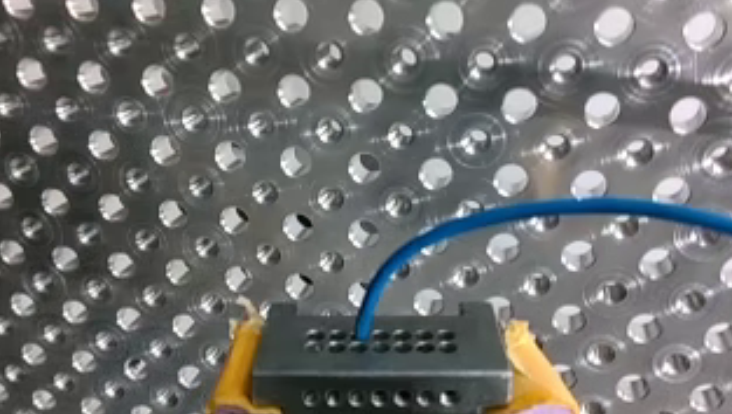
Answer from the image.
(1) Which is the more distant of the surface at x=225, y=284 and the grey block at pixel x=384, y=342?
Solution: surface at x=225, y=284
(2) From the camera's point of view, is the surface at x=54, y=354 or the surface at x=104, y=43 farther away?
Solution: surface at x=54, y=354
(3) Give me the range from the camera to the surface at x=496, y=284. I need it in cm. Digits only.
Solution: 20.1
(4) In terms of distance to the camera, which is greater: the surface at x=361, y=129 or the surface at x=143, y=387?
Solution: surface at x=143, y=387
